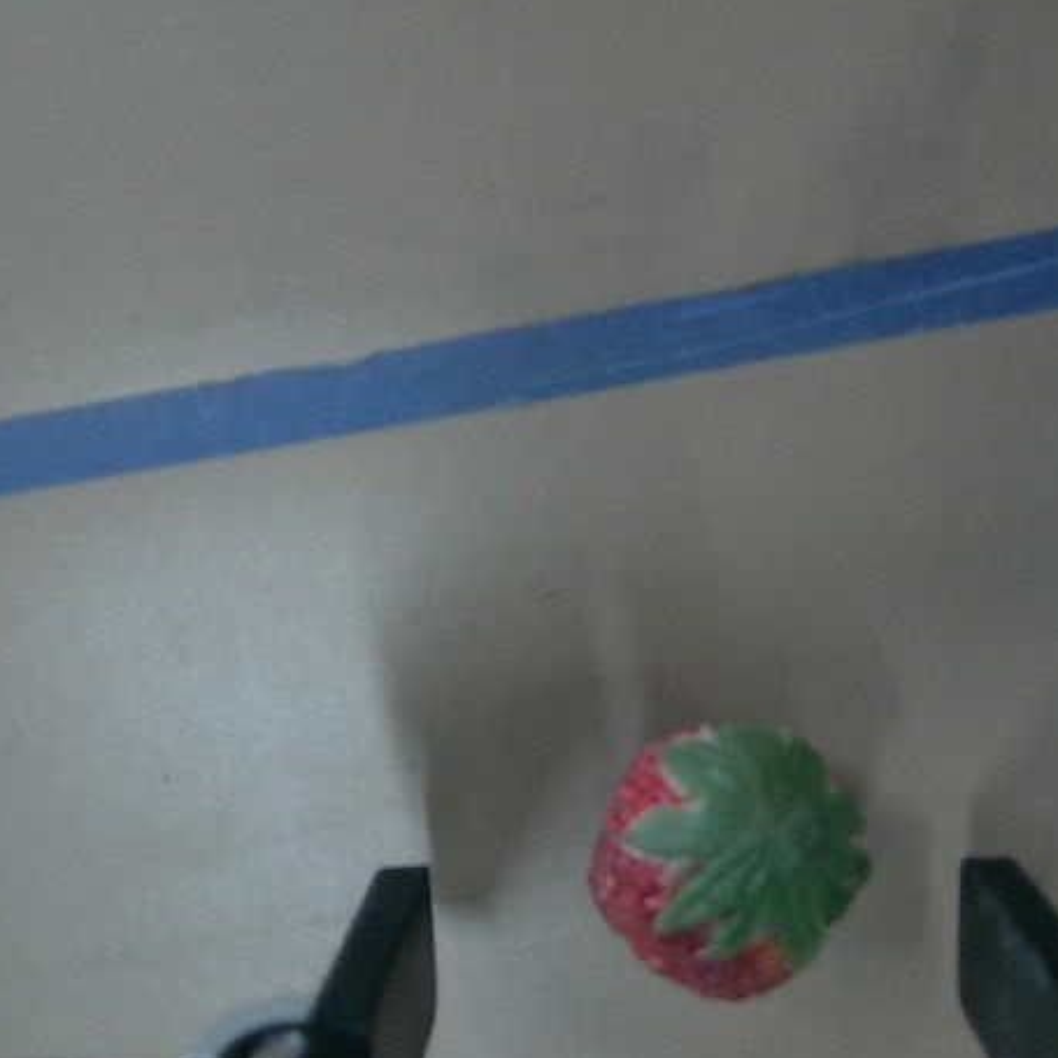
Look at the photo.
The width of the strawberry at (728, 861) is 2.9 cm.
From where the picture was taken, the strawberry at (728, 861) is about 12.2 cm away.
